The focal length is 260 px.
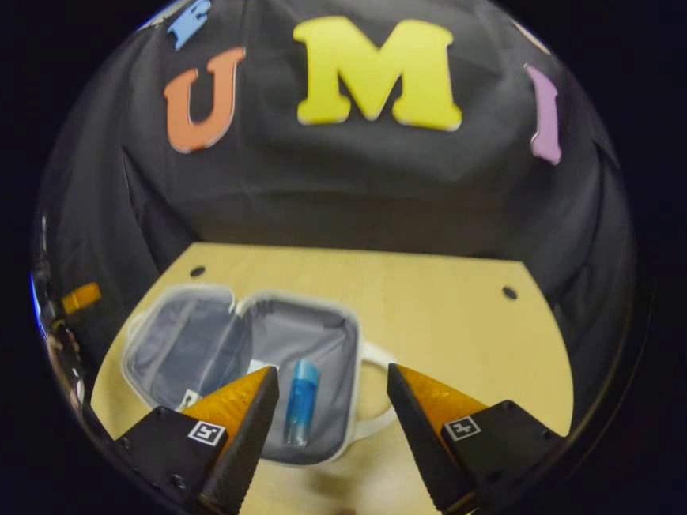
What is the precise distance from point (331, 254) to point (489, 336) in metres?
0.446

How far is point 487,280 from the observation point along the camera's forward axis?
58.5 centimetres

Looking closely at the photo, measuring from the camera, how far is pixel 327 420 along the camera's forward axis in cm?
27.5

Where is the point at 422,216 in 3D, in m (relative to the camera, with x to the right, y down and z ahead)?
(0.203, -0.124, 0.641)

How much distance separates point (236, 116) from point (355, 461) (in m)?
0.762

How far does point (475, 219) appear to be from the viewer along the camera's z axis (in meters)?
0.628

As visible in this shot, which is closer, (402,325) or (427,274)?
(402,325)

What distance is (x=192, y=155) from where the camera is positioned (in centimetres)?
51.0

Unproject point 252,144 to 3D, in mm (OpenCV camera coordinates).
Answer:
(-201, -301, 523)

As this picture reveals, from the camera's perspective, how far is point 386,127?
20.22 inches

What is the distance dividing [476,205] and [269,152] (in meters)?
0.532

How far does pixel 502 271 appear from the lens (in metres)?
0.620

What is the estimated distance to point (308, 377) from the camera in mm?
333

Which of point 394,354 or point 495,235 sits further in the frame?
point 495,235

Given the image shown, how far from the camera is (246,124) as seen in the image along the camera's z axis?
19.34 inches

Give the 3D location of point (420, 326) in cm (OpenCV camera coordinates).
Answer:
(14.8, 14.5, 46.2)

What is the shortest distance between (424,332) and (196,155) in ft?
2.209

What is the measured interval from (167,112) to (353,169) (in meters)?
0.507

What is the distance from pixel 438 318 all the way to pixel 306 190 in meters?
0.446

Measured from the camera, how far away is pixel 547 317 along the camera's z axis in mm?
455

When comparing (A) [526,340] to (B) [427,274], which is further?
(B) [427,274]
